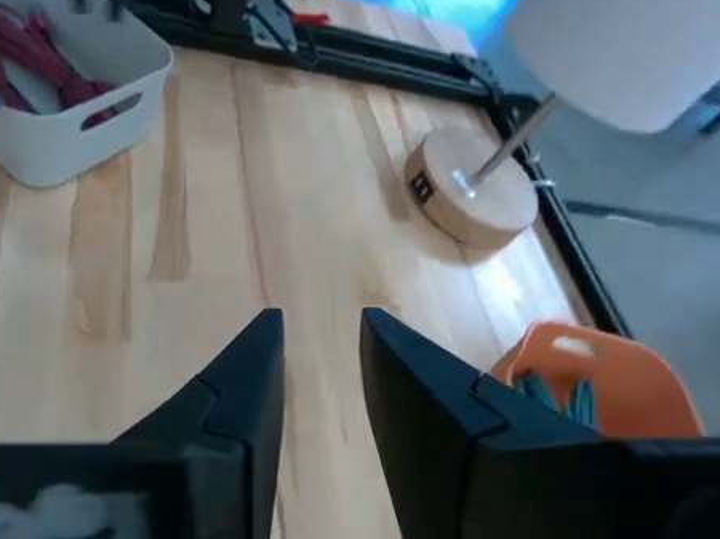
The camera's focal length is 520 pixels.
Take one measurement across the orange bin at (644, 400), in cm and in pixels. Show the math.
Actual span ≈ 14.2 cm
Edges: (523, 339), (702, 430)
Apparent span = sqrt((702 - 523)^2 + (430 - 339)^2) = 201 px
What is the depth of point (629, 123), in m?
0.39
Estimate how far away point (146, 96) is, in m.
0.40
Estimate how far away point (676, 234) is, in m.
2.42
